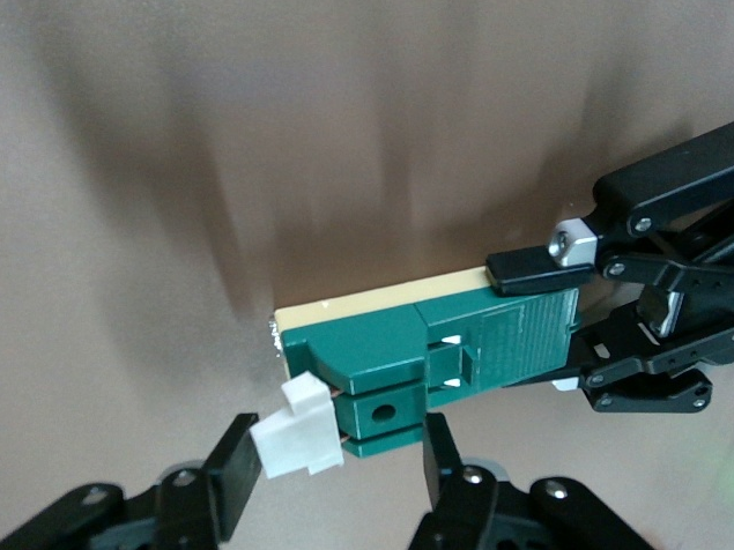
**Question:** Calculate the distance from point [335, 266] to the load switch at [425, 344].
**Answer:** 1.9 inches

**Question:** Find the distance between the load switch at [425, 344] and the camera.
**Answer:** 6.3 inches

**Question:** Estimate, in the real 3D scene, the distance from point [635, 492] to point [713, 451].
**Answer:** 2.7 inches

